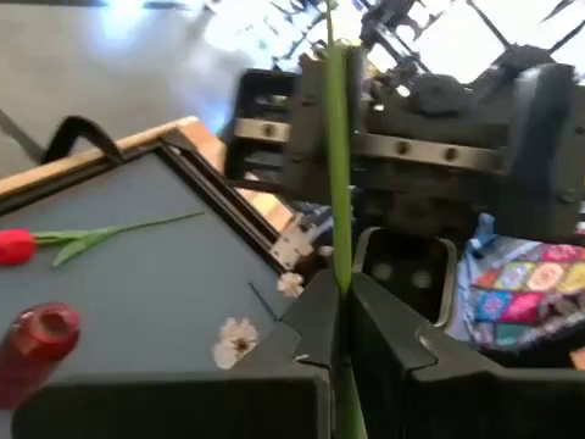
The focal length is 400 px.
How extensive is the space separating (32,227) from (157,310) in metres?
0.18

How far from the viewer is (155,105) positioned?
7.426ft

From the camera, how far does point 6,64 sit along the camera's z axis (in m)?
1.73

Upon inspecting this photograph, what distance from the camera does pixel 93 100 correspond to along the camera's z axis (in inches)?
76.90

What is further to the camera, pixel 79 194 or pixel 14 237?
pixel 79 194

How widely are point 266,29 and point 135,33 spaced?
1.52 meters

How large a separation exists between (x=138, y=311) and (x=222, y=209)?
0.882 feet

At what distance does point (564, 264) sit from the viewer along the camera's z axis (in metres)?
2.94

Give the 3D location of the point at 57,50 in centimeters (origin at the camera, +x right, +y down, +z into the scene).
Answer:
(-116.8, -84.2, 199.8)

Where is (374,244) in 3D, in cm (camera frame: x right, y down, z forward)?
(4.2, 1.3, 19.8)

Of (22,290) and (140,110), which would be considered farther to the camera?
(140,110)

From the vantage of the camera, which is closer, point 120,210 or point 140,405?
point 140,405

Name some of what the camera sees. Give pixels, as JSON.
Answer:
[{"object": "thin green stem", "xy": [338, 264]}]

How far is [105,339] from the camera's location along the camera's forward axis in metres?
0.47

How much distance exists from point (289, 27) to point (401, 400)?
410.3cm

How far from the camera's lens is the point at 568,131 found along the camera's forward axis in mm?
141

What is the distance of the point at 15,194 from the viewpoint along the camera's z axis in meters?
0.49

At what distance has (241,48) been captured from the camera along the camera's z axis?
357.4cm
